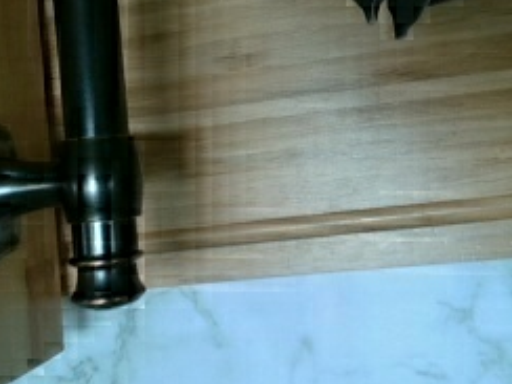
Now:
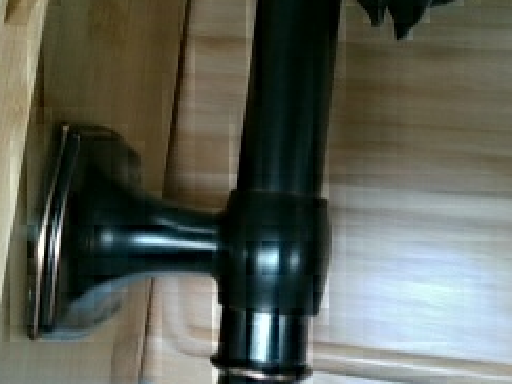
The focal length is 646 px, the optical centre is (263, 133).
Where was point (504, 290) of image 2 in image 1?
hidden
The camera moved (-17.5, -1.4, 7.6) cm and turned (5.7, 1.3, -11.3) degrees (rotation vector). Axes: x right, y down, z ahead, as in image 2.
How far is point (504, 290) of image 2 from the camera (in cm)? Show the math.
Same point in image 1: hidden, so can't triangulate
Depth ≈ 21.6 cm
